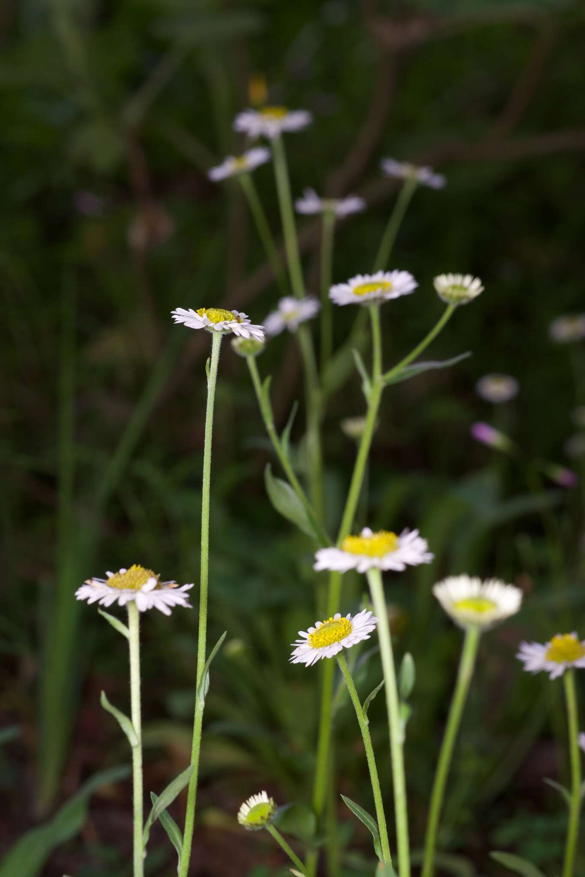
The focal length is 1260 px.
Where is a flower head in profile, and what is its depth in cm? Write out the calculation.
Pixel: (375, 552)
Endpoints: (315, 558), (428, 546)
Span in pixels = √((428 − 315)² + (558 − 546)²) = 114 px
Real span ≈ 2.1 cm
Distance from the camera = focal length × real span / span in pixels = 1260 × 2.1 / 114 = 23.2 cm
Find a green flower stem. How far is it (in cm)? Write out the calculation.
Pixel: (368, 757)
Endpoints: (342, 651), (391, 862)
Span in pixels = √((391 − 342)² + (862 − 651)²) = 217 px
Real span ≈ 4.3 cm
Distance from the camera = focal length × real span / span in pixels = 1260 × 4.3 / 217 = 25.0 cm
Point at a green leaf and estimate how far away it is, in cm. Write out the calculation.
Pixel: (422, 368)
Endpoints: (383, 380), (470, 354)
Span in pixels = √((470 − 383)² + (380 − 354)²) = 91 px
Real span ≈ 2.3 cm
Distance from the camera = focal length × real span / span in pixels = 1260 × 2.3 / 91 = 31.8 cm
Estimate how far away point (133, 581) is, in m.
0.263
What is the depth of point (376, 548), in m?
0.235
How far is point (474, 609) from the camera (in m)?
0.244
